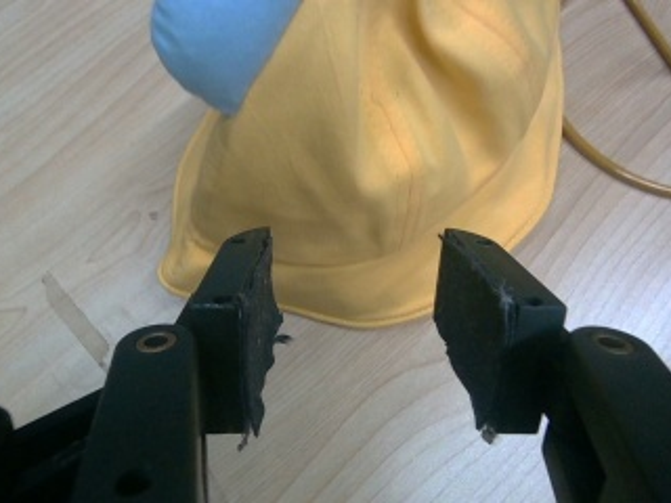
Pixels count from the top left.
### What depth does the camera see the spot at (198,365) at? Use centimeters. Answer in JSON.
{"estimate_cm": 6.7}

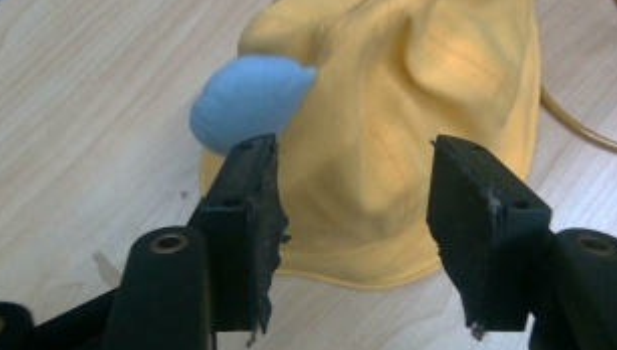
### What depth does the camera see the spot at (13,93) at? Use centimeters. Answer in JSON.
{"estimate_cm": 29.3}

